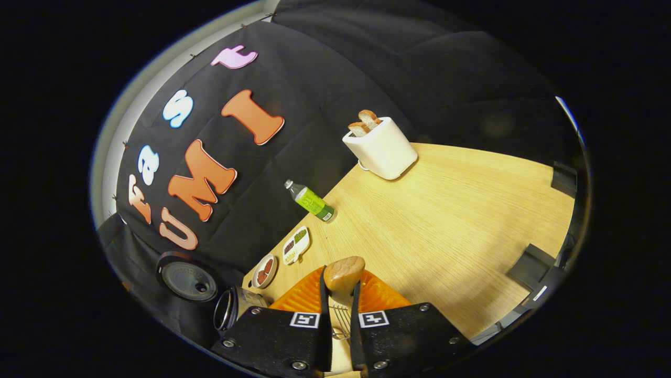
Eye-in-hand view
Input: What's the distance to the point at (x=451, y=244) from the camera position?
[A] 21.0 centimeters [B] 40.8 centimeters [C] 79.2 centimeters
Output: [A]
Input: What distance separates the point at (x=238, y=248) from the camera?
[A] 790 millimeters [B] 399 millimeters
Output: [A]
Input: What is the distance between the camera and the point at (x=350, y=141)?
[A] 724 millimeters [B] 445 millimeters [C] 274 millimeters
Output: [B]
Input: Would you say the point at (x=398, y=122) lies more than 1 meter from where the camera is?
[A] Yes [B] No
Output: [B]
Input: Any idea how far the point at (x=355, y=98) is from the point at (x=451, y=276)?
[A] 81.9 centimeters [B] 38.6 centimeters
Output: [A]
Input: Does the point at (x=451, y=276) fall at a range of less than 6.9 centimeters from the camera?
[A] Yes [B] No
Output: [B]
